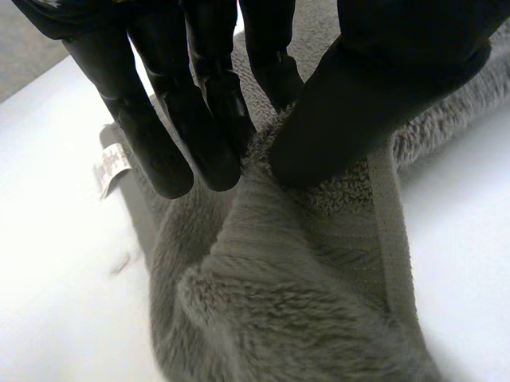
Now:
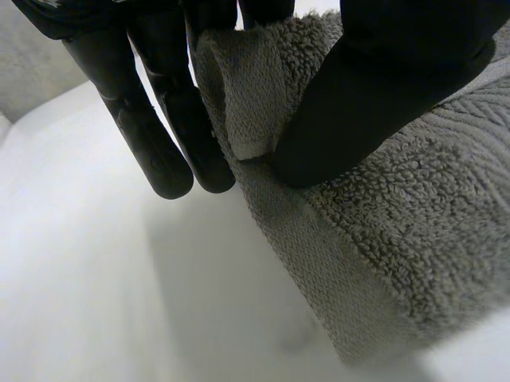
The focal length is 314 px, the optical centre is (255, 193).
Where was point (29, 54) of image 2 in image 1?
out of view
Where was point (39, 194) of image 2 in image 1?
out of view
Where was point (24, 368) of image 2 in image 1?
out of view
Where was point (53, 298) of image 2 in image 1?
out of view
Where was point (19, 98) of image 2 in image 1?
out of view
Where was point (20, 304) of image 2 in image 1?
out of view
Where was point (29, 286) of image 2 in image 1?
out of view
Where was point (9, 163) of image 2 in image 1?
out of view
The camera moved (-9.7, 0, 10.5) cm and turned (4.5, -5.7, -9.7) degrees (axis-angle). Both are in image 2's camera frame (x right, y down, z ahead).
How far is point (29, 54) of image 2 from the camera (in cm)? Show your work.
In image 1: out of view, so can't triangulate
Estimated depth ≈ 49.9 cm
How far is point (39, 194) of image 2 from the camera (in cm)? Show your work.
In image 1: out of view, so can't triangulate
Estimated depth ≈ 29.1 cm
